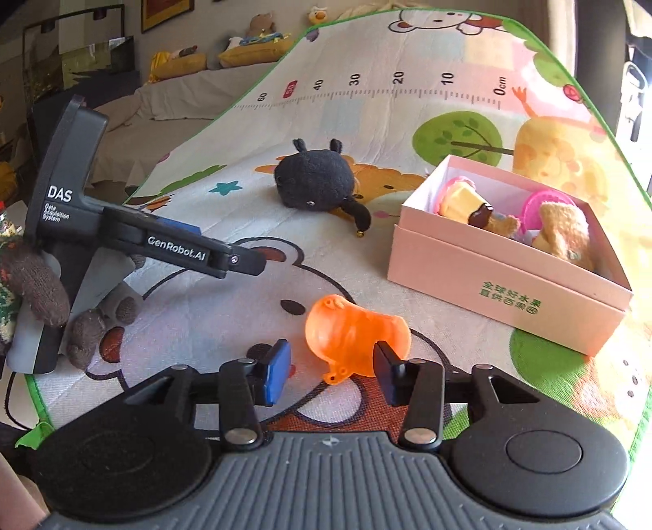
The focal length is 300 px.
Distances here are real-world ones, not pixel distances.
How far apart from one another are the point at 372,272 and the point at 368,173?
0.838 feet

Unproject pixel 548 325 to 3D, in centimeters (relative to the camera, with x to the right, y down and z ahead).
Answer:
(16.7, 3.9, 18.7)

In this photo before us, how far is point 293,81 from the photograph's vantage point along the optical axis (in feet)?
2.20

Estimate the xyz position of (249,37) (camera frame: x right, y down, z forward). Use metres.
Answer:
(-0.415, -1.210, 1.164)

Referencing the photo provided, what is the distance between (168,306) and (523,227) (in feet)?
1.21

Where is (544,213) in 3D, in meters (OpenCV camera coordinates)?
(0.206, -0.059, 0.236)

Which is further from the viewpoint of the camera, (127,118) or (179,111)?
(127,118)

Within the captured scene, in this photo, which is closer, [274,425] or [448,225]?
[274,425]

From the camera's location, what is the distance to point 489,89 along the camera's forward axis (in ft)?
1.40

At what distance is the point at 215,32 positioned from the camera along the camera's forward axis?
50.96 inches

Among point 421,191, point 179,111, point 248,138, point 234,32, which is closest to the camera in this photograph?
point 421,191

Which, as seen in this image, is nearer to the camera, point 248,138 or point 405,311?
point 405,311

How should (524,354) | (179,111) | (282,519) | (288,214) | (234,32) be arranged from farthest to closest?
(179,111)
(234,32)
(288,214)
(524,354)
(282,519)

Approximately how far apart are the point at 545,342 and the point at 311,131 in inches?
23.31

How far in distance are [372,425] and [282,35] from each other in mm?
1597

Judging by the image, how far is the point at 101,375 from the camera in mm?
162

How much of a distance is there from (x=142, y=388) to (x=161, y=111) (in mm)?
2086

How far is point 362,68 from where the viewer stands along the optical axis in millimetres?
545

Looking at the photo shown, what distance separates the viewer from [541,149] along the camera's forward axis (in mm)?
389

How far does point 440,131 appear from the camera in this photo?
474mm

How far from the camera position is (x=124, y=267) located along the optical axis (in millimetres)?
159

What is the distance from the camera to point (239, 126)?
2.316ft

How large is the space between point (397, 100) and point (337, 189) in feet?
1.11
